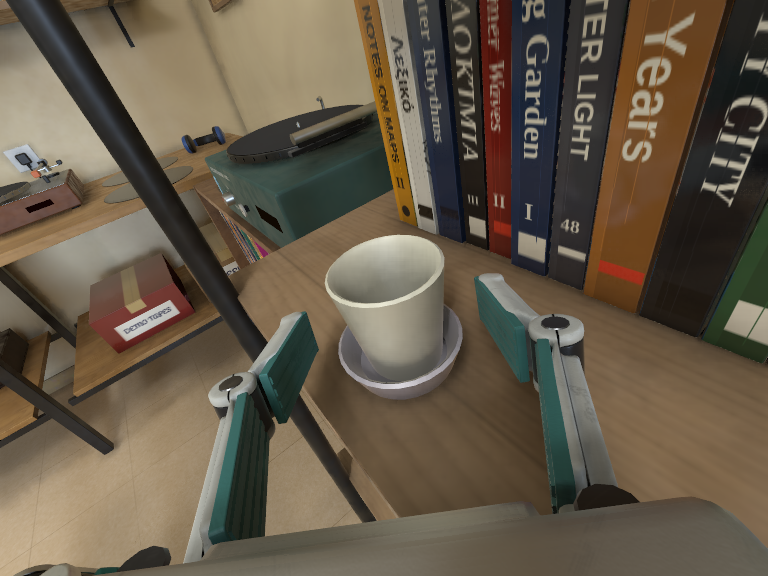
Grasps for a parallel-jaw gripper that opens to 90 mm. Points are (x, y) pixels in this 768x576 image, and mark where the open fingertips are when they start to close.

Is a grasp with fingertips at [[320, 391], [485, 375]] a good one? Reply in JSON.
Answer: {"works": false, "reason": "misses"}

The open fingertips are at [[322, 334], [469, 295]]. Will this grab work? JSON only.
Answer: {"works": true}

